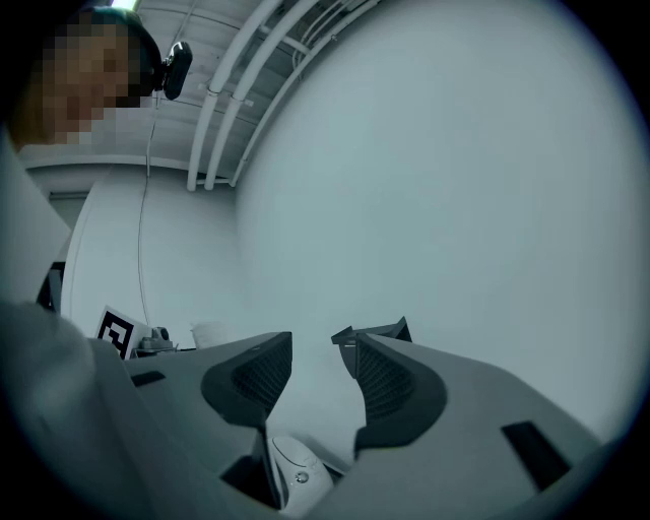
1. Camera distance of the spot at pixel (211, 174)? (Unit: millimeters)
approx. 1175 millimeters
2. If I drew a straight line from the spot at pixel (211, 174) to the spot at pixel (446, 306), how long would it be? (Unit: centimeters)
approx. 185.9 centimeters
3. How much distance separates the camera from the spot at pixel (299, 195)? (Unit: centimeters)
approx. 68.0 centimeters
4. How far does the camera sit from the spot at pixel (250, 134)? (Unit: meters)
approx. 1.297 meters
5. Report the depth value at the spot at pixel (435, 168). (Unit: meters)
approx. 0.296 meters
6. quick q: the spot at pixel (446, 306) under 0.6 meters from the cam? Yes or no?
yes
